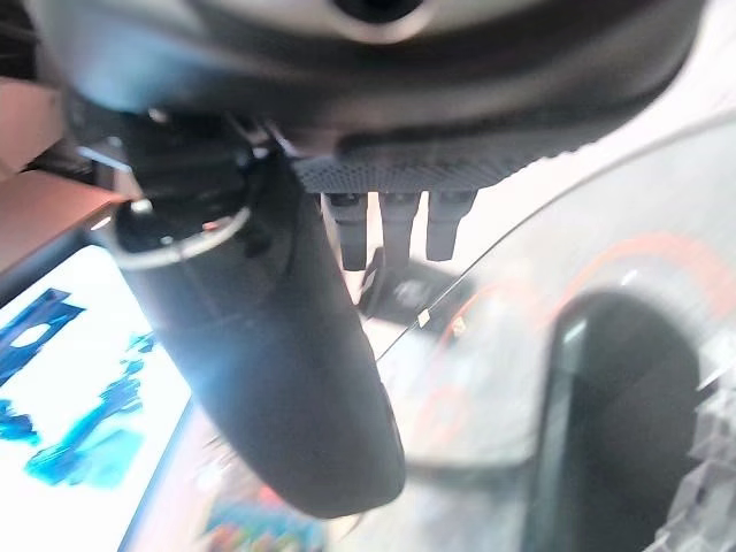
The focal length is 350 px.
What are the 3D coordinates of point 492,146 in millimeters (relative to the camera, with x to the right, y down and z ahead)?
(22, -25, 61)

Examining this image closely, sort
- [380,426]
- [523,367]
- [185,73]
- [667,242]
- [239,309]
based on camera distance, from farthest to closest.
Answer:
[523,367] > [667,242] > [380,426] > [239,309] > [185,73]

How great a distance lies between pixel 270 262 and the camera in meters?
0.06

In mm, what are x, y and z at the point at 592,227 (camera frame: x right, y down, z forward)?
(180, -50, 281)

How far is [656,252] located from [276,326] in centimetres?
26.0

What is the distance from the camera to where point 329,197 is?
0.10 metres

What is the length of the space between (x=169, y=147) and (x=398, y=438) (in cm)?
9.8

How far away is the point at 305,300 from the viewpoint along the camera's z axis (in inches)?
2.72

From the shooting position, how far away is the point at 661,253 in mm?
222

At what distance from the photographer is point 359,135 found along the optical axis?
0.06 meters

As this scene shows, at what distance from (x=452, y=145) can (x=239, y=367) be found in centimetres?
5.8

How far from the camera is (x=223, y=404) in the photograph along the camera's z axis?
0.07 metres

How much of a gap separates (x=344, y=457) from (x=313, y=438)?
13mm

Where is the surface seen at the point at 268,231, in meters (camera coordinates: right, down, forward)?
(-0.017, -0.010, 0.060)

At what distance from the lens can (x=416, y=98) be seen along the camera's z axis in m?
0.05

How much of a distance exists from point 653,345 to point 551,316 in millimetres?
91

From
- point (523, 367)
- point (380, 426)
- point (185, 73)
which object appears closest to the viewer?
point (185, 73)

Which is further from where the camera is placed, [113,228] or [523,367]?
[523,367]

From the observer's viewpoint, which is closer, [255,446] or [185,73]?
[185,73]

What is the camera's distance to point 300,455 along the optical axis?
3.42 inches

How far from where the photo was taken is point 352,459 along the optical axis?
93 mm

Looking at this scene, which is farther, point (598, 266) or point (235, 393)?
point (598, 266)
